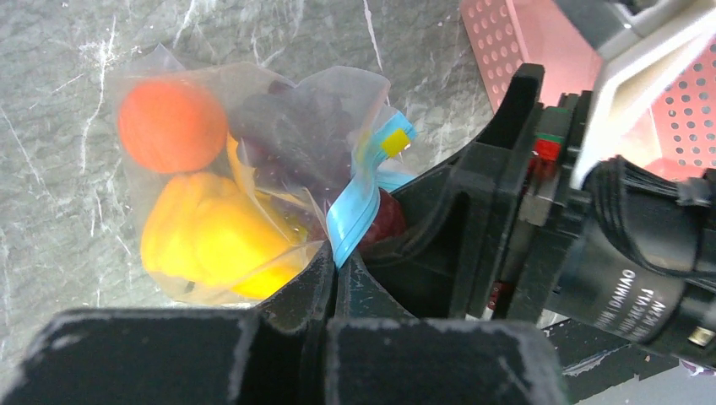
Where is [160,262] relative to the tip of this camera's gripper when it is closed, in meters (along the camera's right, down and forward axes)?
(-0.137, 0.025, 0.116)

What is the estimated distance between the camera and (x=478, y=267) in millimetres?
118

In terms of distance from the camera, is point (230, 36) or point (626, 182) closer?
point (626, 182)

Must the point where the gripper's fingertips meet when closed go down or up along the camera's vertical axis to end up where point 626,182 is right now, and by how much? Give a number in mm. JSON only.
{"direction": "up", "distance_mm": 25}

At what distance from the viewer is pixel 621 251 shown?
0.366 feet

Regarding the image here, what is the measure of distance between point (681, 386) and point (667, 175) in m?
0.30

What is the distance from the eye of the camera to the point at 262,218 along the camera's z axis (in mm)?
234

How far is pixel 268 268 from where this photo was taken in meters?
0.23

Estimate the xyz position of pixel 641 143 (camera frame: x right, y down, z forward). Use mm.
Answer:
(334, -72, 423)

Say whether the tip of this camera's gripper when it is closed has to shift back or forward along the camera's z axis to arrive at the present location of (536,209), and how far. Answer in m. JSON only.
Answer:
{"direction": "back", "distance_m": 0.044}

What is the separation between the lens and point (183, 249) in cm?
25.0

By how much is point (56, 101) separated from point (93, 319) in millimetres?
357

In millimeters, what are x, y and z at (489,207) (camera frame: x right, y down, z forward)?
(39, 1, 107)

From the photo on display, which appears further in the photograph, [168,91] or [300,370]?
[168,91]

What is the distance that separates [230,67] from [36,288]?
0.26 m

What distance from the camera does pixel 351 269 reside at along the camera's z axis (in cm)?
10.9

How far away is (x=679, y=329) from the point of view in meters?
0.11

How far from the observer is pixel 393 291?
152 mm

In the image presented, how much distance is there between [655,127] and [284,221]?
0.45m

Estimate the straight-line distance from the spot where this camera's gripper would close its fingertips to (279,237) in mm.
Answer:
94

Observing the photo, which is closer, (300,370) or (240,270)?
(300,370)

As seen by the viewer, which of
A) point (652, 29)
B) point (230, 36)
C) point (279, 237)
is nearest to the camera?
point (652, 29)

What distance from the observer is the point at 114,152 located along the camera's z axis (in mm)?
311

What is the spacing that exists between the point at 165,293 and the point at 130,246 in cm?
5.2

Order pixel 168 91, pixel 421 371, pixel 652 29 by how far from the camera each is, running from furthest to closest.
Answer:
pixel 168 91
pixel 652 29
pixel 421 371

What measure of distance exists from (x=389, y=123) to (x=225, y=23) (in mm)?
224

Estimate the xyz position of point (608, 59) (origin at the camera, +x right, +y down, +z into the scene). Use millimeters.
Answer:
(67, -39, 96)
